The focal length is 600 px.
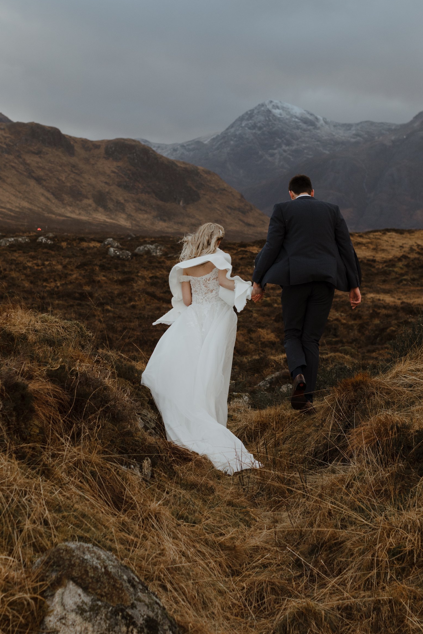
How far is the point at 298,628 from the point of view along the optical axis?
2.54 meters

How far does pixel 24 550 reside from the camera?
235cm

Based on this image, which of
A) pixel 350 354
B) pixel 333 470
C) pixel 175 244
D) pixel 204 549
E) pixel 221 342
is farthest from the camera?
pixel 175 244

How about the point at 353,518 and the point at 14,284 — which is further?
the point at 14,284

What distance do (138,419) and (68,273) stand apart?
18656mm

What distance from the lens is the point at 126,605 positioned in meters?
2.15

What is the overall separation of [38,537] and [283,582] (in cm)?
109

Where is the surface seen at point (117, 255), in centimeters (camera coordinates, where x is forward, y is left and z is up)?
(2696, 423, 278)

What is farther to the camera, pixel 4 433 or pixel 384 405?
pixel 384 405

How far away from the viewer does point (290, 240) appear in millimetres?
5334

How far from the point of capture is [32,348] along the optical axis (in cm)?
441

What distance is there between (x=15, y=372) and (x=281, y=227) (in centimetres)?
276

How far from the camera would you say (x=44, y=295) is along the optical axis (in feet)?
56.1

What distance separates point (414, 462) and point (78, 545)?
2.03 meters

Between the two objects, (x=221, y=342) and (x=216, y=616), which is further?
(x=221, y=342)

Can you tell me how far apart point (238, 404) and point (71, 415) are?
414cm

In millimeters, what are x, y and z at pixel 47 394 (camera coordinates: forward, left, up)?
(3587, 958, -444)

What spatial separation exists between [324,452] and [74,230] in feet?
245

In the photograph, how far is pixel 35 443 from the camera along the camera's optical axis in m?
3.13

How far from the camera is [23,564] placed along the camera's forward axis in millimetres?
2297

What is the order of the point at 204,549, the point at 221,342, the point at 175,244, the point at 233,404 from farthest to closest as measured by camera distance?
1. the point at 175,244
2. the point at 233,404
3. the point at 221,342
4. the point at 204,549

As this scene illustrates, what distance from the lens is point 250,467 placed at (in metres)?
4.42

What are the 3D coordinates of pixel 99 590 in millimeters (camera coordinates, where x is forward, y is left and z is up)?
(2152, 380, -913)
